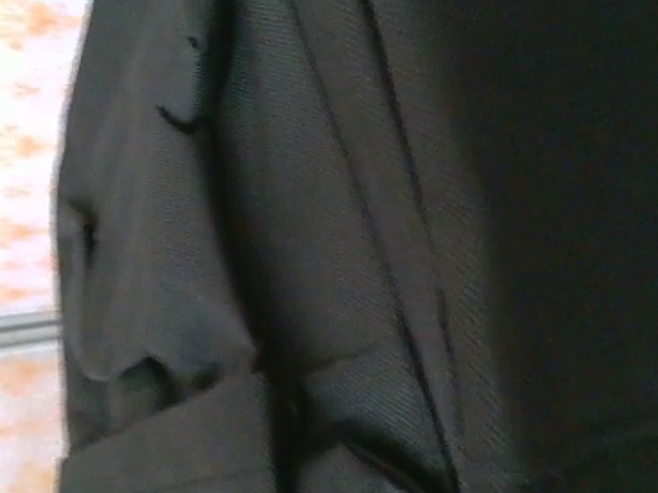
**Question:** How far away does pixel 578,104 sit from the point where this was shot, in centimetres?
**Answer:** around 14.5cm

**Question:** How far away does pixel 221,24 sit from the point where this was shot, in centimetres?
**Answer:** around 19.3cm

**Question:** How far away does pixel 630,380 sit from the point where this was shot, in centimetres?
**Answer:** around 13.1cm

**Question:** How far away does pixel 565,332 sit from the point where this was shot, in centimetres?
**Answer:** around 12.9cm

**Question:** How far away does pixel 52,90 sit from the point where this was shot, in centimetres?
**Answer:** around 55.6cm

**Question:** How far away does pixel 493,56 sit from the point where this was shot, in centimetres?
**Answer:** around 14.1cm

